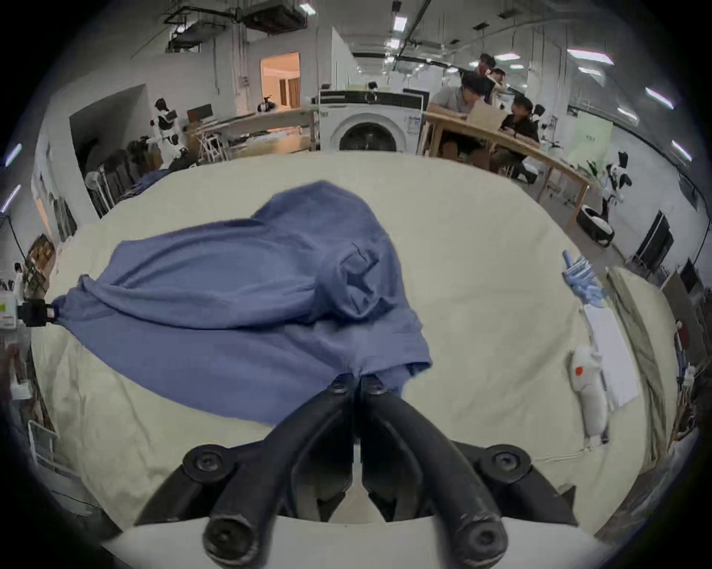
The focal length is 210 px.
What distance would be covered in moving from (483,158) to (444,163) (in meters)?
1.188

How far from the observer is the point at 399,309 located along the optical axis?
0.202 metres

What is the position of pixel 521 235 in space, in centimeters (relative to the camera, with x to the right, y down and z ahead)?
(37.8, -11.1, 37.6)

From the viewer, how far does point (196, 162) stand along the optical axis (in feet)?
8.308

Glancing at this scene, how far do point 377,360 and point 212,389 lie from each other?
0.145 m

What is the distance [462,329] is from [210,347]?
0.269m

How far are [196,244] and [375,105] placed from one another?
1.165 meters

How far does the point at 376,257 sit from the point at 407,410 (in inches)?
7.29

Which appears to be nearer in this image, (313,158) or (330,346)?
(330,346)

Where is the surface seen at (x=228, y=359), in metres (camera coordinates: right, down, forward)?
(-0.113, 0.067, 0.158)

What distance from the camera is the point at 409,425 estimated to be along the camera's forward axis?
72mm

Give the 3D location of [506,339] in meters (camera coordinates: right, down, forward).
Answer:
(0.184, 0.067, 0.211)

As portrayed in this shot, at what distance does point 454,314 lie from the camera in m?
0.235

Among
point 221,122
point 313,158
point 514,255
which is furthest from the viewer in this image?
point 221,122

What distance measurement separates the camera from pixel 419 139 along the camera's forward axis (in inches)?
40.56

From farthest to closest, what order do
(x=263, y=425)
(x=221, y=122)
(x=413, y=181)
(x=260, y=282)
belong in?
(x=221, y=122)
(x=413, y=181)
(x=260, y=282)
(x=263, y=425)

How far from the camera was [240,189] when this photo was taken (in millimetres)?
466

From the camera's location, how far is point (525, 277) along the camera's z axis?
286 mm

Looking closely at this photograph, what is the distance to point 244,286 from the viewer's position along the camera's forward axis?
0.682 feet

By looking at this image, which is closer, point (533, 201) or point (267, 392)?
point (267, 392)

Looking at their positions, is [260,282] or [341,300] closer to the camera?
[341,300]

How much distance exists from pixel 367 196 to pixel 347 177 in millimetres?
133

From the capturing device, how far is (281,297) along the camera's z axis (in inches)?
7.66
